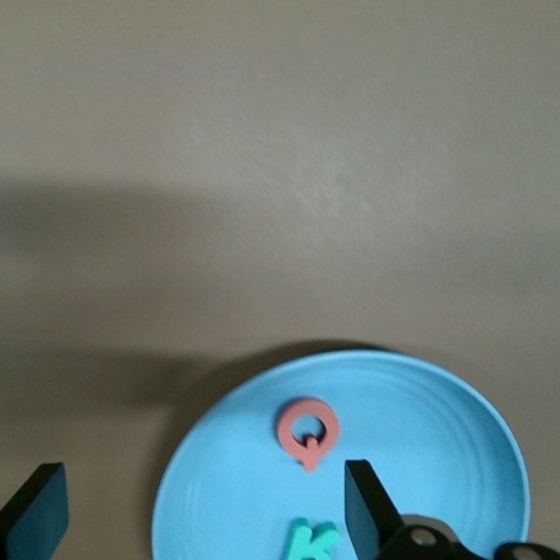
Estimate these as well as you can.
Q1. I need the approach-axis distance from the fingertips to the blue plate located at (x=439, y=446). (Unit: millimetres)
A1. 89 millimeters along the approach axis.

Q2. quick check: the blue plate located at (x=439, y=446) left or right of the tool tip
A2. Should be right.

